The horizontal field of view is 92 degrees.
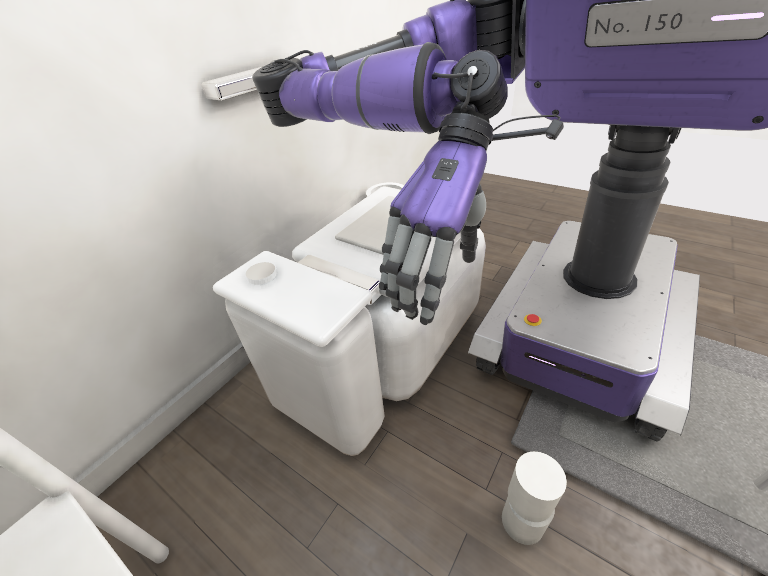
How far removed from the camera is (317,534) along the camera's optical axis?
3.062 ft

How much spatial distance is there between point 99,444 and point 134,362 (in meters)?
0.24

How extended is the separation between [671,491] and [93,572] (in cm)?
122.4

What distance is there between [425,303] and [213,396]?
3.245ft

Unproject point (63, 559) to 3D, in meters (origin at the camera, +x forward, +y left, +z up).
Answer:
(0.580, 0.502, -0.425)

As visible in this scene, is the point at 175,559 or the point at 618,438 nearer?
the point at 175,559

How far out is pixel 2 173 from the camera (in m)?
0.70

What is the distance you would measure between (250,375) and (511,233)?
141.6cm

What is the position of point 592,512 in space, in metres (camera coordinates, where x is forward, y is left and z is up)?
(0.926, -0.521, -0.561)

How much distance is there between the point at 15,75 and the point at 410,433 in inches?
47.41

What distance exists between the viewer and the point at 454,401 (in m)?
1.19

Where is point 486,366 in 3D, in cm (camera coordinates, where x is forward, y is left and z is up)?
(119.5, -33.0, -25.3)

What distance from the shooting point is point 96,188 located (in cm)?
83.3

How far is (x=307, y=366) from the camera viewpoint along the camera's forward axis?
2.708 ft

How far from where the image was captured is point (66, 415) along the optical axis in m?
0.93

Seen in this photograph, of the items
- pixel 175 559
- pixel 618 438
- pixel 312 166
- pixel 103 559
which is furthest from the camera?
pixel 312 166

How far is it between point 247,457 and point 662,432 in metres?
1.14

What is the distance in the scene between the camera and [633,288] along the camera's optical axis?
109.9cm

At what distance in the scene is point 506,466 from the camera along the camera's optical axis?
40.43 inches

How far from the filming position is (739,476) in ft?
3.10

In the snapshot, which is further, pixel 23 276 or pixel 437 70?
pixel 23 276

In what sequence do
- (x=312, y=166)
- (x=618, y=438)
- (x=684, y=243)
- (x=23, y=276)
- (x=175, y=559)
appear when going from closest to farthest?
(x=23, y=276)
(x=175, y=559)
(x=618, y=438)
(x=312, y=166)
(x=684, y=243)
